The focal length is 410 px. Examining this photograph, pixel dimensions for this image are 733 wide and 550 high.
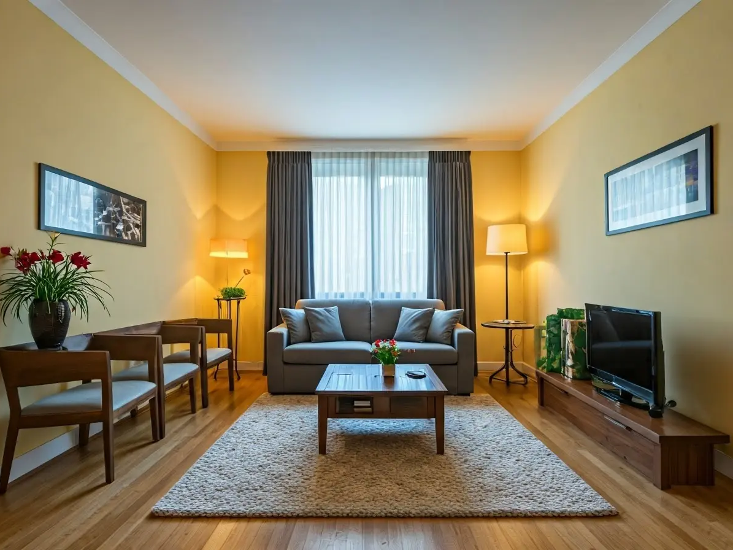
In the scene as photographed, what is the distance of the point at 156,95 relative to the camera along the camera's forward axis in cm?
374

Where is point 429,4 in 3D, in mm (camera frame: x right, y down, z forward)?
(397, -1713, 2585)

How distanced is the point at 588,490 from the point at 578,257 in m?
2.30

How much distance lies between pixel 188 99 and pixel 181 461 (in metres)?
3.24

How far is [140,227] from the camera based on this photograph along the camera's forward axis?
11.7 feet

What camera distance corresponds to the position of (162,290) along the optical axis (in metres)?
3.95

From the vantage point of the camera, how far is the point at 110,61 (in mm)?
3110

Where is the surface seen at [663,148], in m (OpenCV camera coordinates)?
(1.95, -0.83, 2.66)

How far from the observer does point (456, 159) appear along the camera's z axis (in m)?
5.07

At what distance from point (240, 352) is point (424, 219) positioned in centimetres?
284

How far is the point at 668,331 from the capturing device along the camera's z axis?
264cm

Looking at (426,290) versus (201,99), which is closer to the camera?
(201,99)

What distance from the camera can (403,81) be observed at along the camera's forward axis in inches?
141

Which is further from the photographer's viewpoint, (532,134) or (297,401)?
(532,134)

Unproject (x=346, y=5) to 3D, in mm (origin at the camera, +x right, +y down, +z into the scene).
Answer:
(-124, -1712, 2599)

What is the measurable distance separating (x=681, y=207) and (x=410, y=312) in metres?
2.58

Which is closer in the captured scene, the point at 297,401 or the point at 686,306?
the point at 686,306

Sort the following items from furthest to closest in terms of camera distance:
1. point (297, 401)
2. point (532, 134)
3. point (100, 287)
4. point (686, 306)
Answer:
point (532, 134) > point (297, 401) > point (100, 287) > point (686, 306)

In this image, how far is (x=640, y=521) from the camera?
185cm

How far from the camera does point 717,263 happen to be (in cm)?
227

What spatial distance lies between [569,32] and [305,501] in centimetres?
343

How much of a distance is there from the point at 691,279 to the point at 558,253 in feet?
5.88

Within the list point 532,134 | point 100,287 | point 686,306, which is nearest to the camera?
point 686,306
